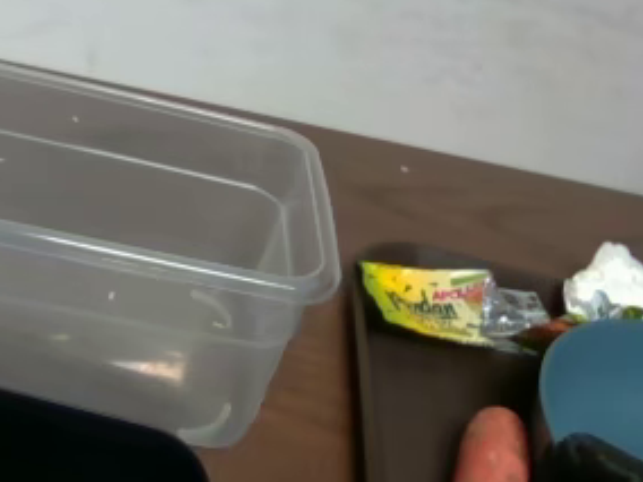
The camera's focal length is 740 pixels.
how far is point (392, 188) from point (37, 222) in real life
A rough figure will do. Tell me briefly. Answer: Roughly 29 centimetres in a straight line.
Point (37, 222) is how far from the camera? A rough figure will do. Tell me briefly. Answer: 37 centimetres, roughly.
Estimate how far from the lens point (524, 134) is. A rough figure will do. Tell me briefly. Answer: Around 66 centimetres.
